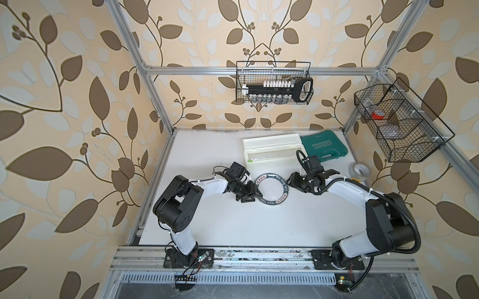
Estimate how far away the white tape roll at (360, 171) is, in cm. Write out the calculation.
Opposite edges: (349, 169), (370, 173)
Actual span ≈ 11.4 cm
Span in the image = sqrt((370 - 349)^2 + (173 - 169)^2) = 21 px
Focal length ≈ 180 px
Depth = focal length * actual span / span in the image = 180 * 11.4 / 21 = 97.7 cm
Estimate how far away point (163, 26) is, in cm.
80.1
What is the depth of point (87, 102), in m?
0.64
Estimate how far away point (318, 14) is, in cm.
76.9
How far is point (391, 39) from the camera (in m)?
0.83
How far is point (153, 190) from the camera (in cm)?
98.2
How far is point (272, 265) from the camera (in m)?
0.74
